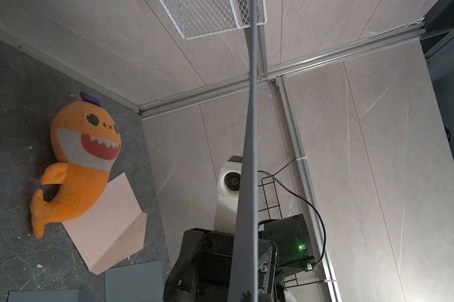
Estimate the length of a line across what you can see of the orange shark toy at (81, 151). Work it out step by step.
Actual size ~ 21.5 cm
Edge pixels: (63, 221), (95, 98)
Apparent size = sqrt((95 - 63)**2 + (221 - 98)**2) = 127 px
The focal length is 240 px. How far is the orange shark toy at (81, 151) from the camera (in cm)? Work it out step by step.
Depth = focal length * actual size / apparent size = 240 * 21.5 / 127 = 40.6 cm
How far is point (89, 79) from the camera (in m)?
0.586
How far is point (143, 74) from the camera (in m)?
0.641
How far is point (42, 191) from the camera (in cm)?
38.8
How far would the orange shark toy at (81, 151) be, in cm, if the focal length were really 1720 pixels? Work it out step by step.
Depth = focal length * actual size / apparent size = 1720 * 21.5 / 127 = 291.2 cm
